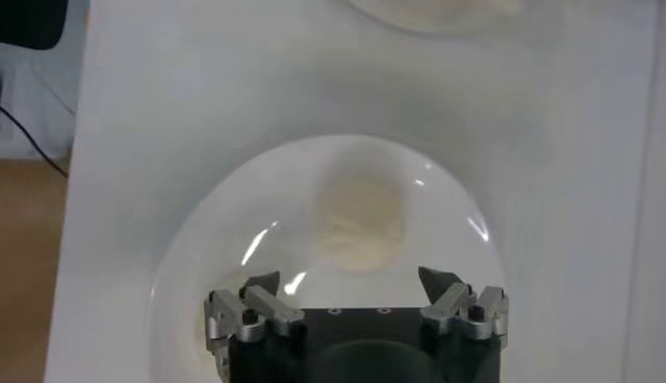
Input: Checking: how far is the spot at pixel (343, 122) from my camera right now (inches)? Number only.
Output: 12.1
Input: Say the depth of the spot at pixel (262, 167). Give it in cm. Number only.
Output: 28.1
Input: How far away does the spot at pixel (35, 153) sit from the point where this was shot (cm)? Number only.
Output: 69.8
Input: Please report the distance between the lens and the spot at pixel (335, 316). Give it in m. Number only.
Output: 0.160
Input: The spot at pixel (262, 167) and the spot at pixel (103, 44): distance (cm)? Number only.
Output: 14.9
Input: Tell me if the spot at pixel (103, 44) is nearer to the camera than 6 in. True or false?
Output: False
